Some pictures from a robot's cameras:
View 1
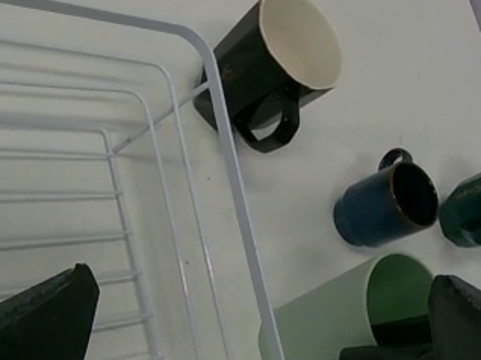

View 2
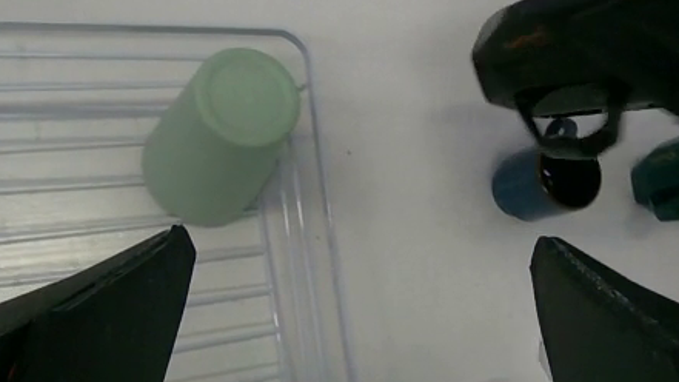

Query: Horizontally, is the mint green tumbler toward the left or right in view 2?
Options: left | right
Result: left
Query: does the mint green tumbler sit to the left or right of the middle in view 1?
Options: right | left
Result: right
